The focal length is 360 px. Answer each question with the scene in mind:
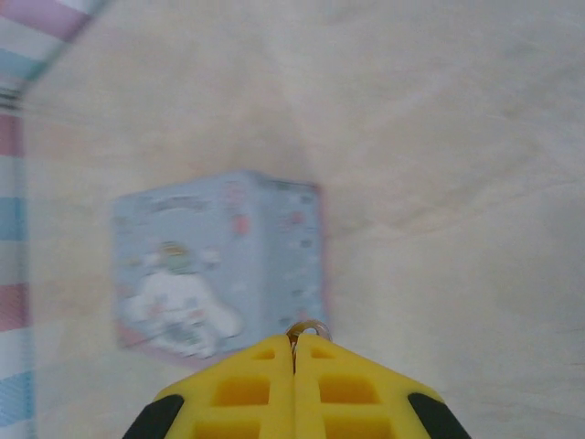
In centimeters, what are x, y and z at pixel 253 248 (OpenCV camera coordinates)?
(-2.0, 1.6, 20.7)

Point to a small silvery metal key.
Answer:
[307,328]

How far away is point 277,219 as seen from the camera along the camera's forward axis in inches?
8.59

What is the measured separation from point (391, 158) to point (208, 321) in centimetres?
16.0

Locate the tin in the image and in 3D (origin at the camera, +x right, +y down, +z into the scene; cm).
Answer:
(219, 265), at (-4.3, 2.8, 22.5)

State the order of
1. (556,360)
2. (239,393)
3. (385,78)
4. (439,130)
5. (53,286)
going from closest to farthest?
(239,393) → (556,360) → (439,130) → (385,78) → (53,286)

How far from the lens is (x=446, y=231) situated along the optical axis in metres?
0.215

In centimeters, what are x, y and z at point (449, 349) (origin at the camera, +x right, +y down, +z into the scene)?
(9.6, 7.7, 21.4)

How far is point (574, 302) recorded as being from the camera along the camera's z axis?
0.583ft

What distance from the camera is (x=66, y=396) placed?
55.2cm

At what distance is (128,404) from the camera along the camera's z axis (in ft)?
1.440

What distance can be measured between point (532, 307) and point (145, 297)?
25.7 cm

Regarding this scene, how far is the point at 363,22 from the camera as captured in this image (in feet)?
0.810

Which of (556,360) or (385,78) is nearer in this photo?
(556,360)

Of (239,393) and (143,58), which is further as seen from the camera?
(143,58)

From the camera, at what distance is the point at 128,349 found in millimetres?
294

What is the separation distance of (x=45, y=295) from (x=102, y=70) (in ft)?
1.276

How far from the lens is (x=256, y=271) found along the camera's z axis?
0.676ft

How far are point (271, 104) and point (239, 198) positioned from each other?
120 millimetres
